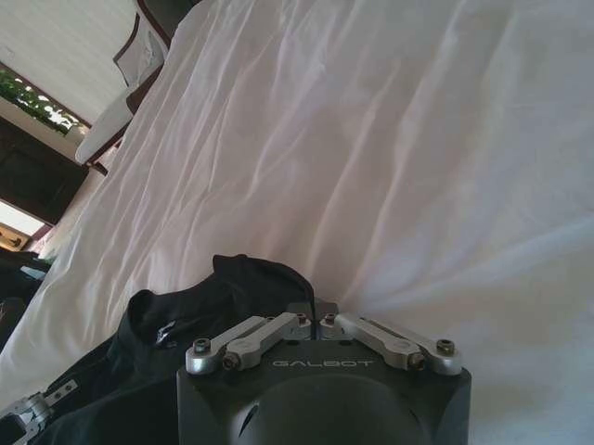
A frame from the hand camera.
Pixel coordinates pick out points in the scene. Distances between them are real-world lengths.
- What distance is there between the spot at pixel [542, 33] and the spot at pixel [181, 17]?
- About 293.2 cm
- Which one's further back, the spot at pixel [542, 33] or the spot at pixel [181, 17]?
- The spot at pixel [181, 17]
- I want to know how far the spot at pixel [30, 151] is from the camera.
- About 402.3 cm
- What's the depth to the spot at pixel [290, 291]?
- About 25.0 cm
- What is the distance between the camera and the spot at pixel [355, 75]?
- About 36.8 cm
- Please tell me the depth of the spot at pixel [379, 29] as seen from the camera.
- About 38.3 cm
